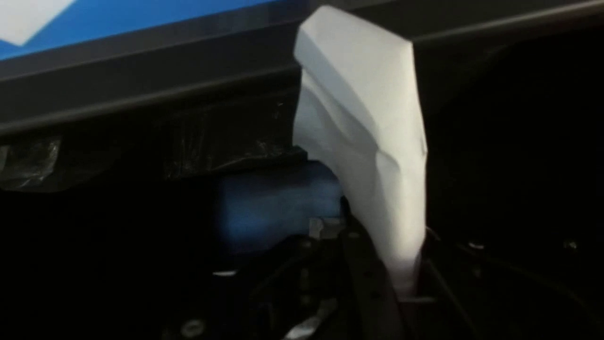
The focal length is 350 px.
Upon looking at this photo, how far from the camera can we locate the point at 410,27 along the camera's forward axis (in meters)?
0.105

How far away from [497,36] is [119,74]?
12.1 centimetres

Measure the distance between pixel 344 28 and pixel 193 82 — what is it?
51mm

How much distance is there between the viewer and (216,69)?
111 mm

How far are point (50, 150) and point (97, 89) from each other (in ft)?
0.778

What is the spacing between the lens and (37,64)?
11.7 centimetres

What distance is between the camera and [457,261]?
10.2 cm

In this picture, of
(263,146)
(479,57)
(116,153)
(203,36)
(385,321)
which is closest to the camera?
(385,321)

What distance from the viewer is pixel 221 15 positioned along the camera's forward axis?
0.365ft

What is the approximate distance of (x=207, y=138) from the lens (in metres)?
0.512

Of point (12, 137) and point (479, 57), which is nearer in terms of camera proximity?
point (12, 137)

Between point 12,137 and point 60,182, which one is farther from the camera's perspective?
point 60,182

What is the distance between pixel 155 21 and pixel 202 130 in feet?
1.351

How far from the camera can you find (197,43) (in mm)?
112

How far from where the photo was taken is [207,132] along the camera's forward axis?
20.15 inches

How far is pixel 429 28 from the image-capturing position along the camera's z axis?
105mm

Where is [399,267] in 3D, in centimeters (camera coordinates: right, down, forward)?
(3.2, 3.2, 11.7)

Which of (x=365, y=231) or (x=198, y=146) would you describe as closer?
(x=365, y=231)

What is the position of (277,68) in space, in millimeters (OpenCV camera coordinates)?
(-8, -33, 110)

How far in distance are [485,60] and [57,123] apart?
0.213 m

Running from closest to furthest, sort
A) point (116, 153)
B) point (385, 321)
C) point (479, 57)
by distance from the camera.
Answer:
point (385, 321), point (479, 57), point (116, 153)

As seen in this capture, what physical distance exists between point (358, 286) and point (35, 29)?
0.134 metres

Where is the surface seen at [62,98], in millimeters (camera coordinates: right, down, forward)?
(-81, -25, 116)
